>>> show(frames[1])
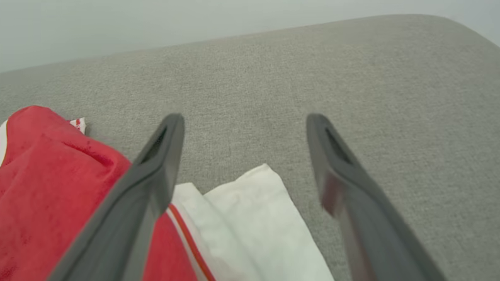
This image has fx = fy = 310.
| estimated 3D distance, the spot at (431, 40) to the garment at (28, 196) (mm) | 424 |
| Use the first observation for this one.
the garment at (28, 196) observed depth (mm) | 179 |
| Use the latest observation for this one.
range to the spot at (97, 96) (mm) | 336 |
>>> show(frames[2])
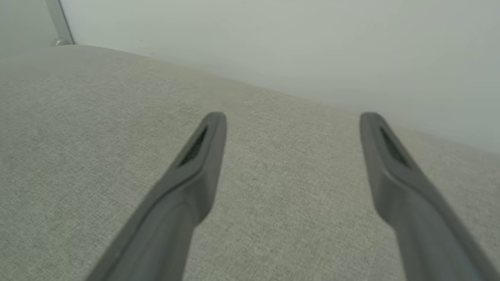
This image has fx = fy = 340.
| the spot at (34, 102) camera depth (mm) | 402 |
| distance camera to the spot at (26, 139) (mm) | 341 |
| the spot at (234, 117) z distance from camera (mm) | 362 |
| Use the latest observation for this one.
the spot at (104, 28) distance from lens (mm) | 821 |
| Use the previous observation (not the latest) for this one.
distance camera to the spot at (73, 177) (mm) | 185 |
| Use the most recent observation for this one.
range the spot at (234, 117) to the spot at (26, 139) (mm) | 199 |
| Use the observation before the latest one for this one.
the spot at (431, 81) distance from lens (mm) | 300 |
